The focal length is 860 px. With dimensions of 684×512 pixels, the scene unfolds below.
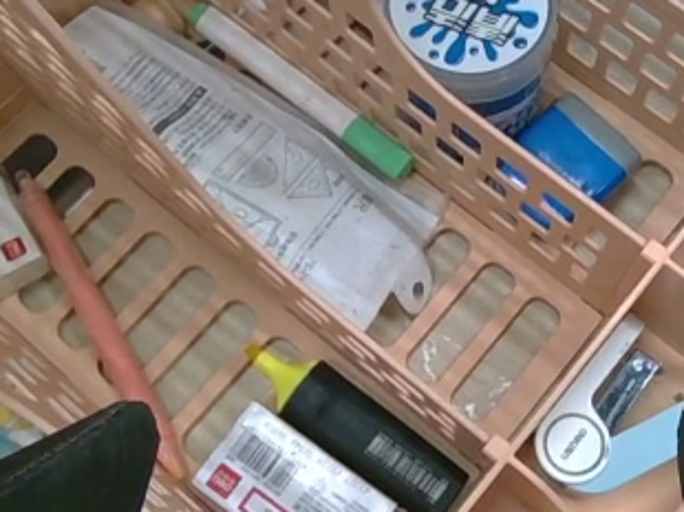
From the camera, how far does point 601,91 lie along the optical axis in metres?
0.37

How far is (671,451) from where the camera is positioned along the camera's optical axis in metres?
0.28

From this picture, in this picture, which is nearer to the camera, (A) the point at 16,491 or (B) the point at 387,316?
(A) the point at 16,491

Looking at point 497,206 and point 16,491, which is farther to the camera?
point 497,206

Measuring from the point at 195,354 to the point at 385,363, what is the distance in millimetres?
114

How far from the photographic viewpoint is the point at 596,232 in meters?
0.29

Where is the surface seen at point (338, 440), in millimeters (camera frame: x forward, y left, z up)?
(324, 1, -69)

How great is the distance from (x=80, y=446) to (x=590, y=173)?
0.26m

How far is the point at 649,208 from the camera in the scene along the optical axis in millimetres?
357

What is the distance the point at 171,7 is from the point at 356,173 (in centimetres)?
11.4

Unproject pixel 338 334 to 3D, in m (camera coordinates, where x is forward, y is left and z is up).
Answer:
(0.300, 0.001, -0.027)

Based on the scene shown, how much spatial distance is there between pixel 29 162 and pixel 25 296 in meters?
0.06

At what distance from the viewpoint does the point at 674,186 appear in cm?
35.5

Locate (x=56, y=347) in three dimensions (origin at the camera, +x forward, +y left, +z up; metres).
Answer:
(0.363, 0.114, -0.037)

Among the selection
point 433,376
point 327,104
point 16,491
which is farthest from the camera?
point 327,104

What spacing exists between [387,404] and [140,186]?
5.61 inches

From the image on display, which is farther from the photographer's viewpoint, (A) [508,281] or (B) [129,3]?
(B) [129,3]

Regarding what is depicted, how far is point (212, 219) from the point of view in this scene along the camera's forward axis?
0.951ft

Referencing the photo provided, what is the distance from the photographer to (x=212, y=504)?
33.0 centimetres

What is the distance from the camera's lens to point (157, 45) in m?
0.37

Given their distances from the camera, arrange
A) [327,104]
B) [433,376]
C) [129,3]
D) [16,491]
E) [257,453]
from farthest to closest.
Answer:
[129,3]
[327,104]
[433,376]
[257,453]
[16,491]

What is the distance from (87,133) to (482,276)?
0.18m

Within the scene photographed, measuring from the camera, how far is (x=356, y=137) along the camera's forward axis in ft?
1.19
